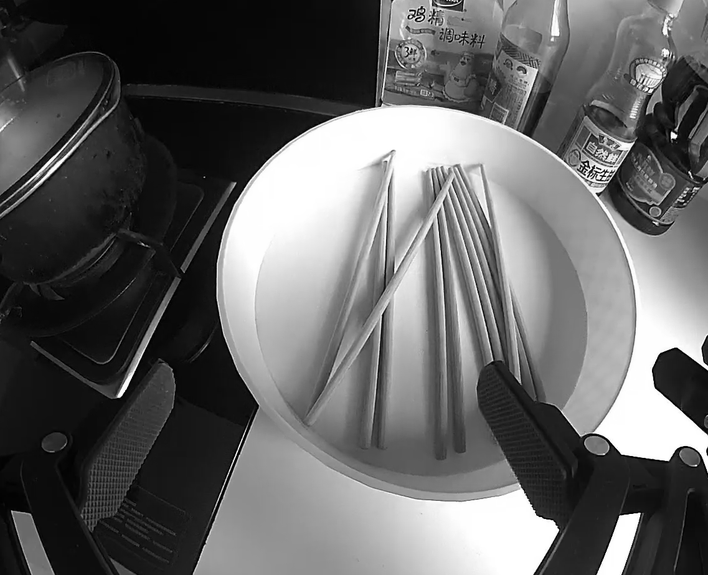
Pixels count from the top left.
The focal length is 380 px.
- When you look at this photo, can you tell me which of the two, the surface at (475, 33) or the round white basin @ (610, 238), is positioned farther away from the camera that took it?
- The surface at (475, 33)
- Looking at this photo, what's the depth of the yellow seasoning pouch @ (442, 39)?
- 34.8 centimetres
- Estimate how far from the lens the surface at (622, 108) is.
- 25.1 centimetres
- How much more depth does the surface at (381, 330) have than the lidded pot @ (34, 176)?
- 10.5 centimetres
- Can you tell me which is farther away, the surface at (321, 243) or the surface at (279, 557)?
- The surface at (321, 243)
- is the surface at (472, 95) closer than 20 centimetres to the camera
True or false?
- False
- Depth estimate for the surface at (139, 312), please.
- 28.0 centimetres
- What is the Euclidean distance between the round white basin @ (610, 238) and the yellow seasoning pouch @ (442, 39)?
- 27.4 centimetres
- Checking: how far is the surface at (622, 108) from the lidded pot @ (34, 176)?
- 44.8 centimetres
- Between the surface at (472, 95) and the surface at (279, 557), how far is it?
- 46.9 centimetres
